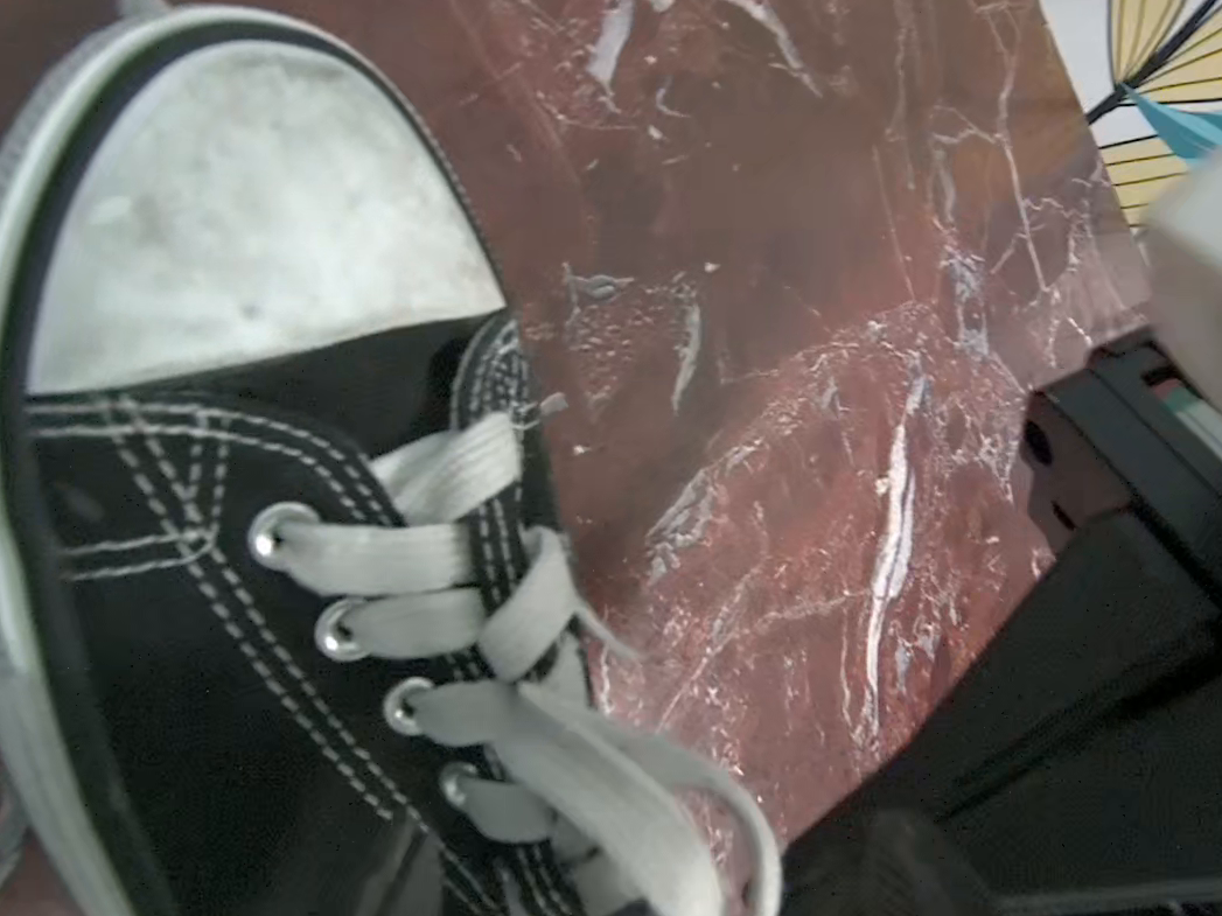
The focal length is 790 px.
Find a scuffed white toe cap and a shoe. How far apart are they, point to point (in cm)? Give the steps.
Scuffed white toe cap: pixel (269, 228), depth ≈ 11.3 cm
Shoe: pixel (269, 617), depth ≈ 11.5 cm
Offset in the image plane ≈ 5.3 cm
Depth offset = 11.5 - 11.3 = 0.2 cm
Total distance = √(offset in the image plane² + depth offset²) = √(5.3² + 0.2²) = 5.3 cm
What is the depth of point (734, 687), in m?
0.216
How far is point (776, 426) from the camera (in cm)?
24.6
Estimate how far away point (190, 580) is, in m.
0.109
